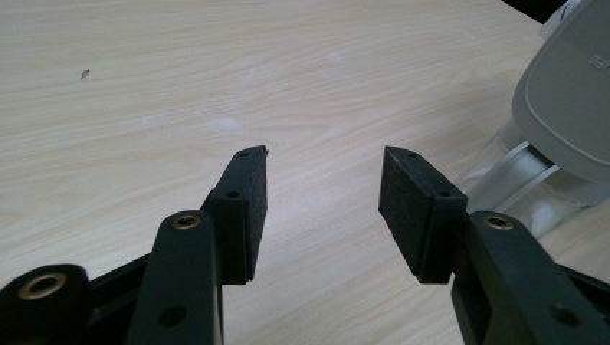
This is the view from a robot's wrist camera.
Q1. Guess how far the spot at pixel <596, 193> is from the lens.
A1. The spot at pixel <596, 193> lies at roughly 17.7 cm from the camera.

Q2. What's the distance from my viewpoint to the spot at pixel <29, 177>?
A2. The spot at pixel <29, 177> sits 21.9 cm from the camera.

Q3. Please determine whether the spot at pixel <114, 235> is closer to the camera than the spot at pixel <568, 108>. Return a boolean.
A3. false

